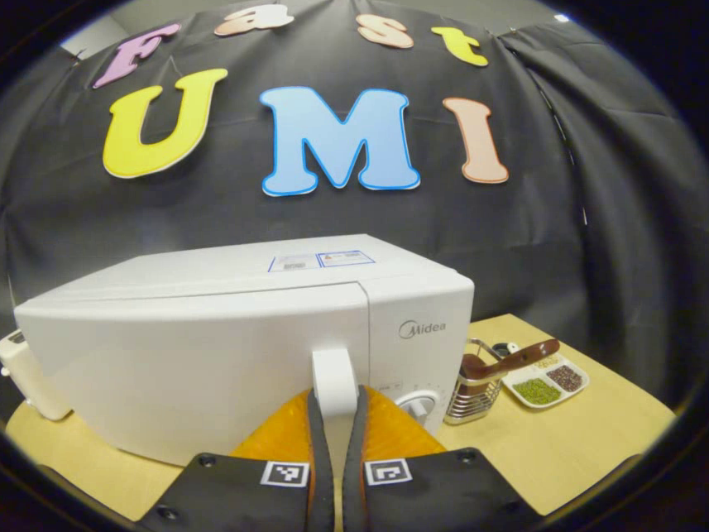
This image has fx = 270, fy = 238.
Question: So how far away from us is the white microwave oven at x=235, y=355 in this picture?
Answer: About 14.6 cm.

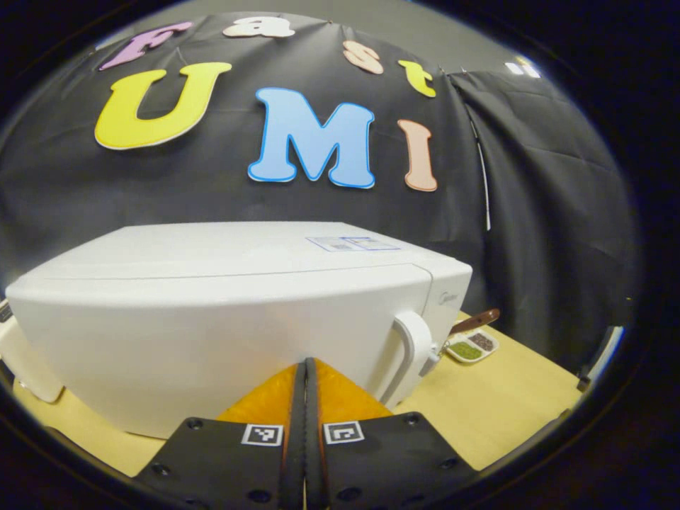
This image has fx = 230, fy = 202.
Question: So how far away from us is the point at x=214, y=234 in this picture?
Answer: About 23.7 cm.

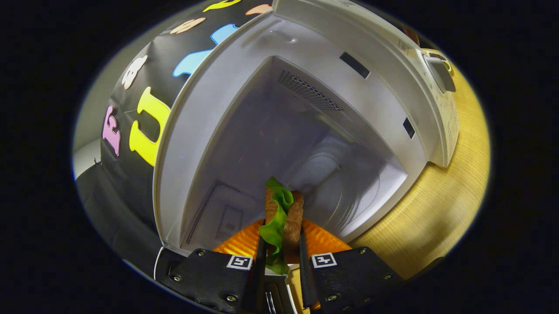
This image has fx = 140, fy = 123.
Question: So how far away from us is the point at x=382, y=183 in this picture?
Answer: About 13.0 cm.

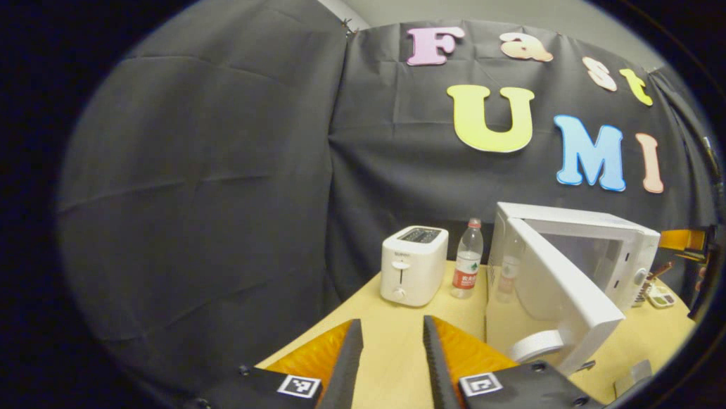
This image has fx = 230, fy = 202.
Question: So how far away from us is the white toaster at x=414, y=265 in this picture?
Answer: About 48.6 cm.

